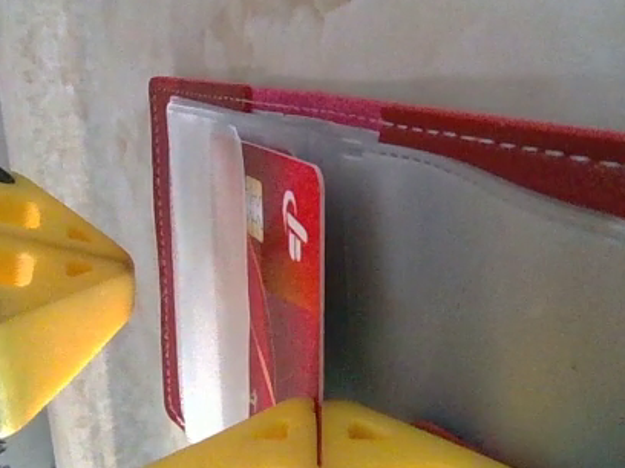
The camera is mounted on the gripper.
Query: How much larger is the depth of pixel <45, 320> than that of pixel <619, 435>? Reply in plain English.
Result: From the camera, pixel <45, 320> is more distant than pixel <619, 435> by 5.6 cm.
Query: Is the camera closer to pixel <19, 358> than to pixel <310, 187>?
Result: No
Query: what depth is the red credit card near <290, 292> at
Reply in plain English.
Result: Measured from the camera, the red credit card near <290, 292> is 9.8 cm away.
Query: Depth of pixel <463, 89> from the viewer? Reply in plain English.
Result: The camera's distance to pixel <463, 89> comes out to 7.9 cm.
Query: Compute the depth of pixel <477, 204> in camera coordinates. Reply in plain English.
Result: The range from the camera to pixel <477, 204> is 7.5 cm.
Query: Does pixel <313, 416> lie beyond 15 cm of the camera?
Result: No
